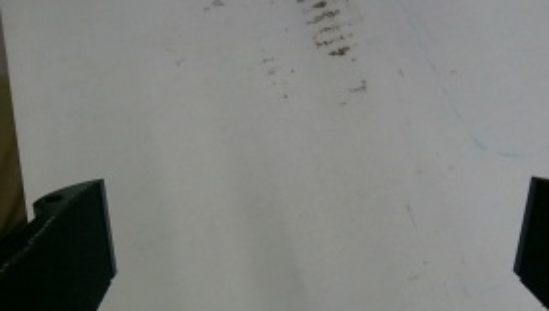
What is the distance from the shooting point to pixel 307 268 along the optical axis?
0.871ft

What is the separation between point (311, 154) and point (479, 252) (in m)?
0.124

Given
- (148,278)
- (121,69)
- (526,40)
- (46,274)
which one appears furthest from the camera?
(526,40)

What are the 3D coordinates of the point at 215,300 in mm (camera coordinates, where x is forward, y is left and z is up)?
(257, 36, -88)

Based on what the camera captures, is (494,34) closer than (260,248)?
No

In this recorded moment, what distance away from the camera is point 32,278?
2.70 inches

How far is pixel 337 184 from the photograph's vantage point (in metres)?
0.286

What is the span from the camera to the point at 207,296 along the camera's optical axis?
257 millimetres

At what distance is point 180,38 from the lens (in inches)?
12.76

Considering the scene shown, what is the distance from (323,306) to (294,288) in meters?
0.021

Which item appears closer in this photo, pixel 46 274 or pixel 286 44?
pixel 46 274

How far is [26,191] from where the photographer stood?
0.909ft

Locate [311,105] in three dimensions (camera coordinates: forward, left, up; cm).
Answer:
(30.7, -2.6, 3.6)

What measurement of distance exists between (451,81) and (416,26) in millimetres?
53

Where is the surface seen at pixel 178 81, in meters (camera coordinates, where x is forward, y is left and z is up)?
(0.310, 0.070, 0.053)

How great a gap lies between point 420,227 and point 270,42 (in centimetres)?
17.1

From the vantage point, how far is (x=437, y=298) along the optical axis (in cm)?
26.1

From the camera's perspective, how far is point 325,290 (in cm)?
26.1

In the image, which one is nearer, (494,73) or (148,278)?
(148,278)

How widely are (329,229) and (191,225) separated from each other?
0.088 meters

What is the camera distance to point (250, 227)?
273 mm

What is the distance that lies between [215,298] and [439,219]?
152 mm

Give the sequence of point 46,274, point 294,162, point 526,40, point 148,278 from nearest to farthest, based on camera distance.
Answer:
point 46,274
point 148,278
point 294,162
point 526,40
